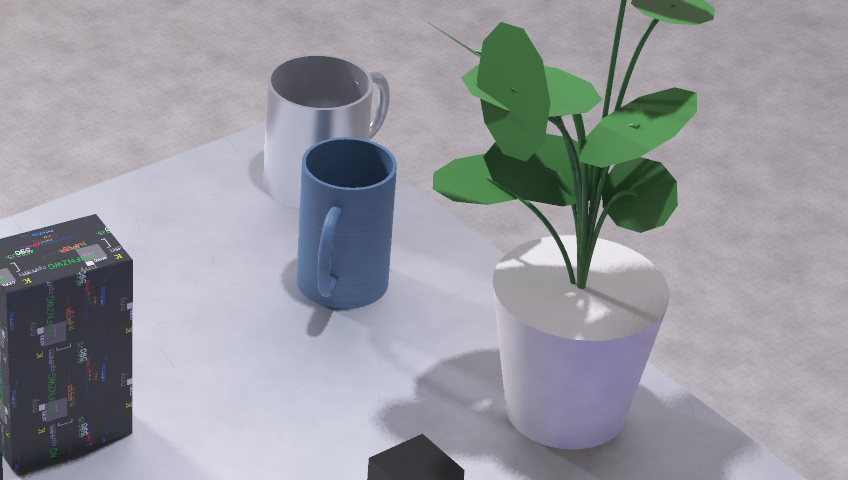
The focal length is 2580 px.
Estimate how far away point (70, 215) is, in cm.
214.4
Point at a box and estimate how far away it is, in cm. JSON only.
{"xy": [64, 340], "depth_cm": 183.5}
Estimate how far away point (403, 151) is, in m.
3.841
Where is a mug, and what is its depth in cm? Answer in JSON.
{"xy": [315, 114], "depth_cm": 211.8}
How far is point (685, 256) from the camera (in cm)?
366.8
